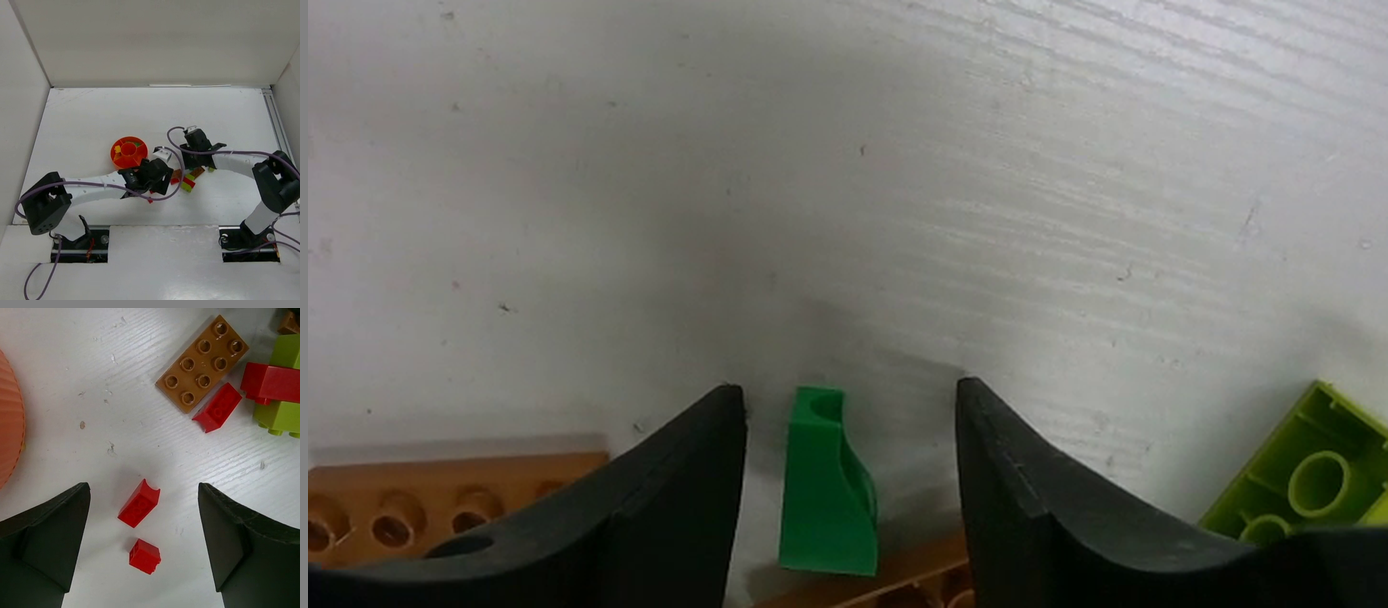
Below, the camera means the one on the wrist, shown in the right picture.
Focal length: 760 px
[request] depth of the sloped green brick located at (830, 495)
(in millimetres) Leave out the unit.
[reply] 142
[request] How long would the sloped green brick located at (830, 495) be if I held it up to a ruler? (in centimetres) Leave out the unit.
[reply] 3
